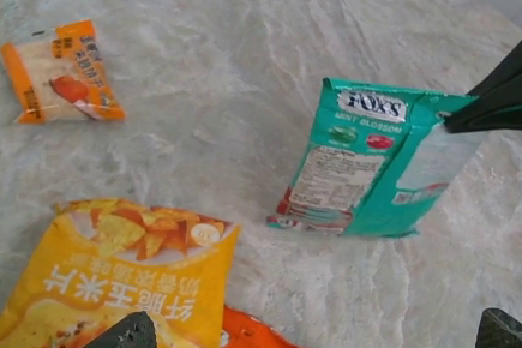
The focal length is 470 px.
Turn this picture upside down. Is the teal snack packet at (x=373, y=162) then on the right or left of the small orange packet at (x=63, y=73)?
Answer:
left
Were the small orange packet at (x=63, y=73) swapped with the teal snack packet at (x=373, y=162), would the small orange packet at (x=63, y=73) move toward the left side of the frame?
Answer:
no
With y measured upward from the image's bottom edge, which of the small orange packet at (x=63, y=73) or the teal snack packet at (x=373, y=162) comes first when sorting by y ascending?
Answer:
the teal snack packet
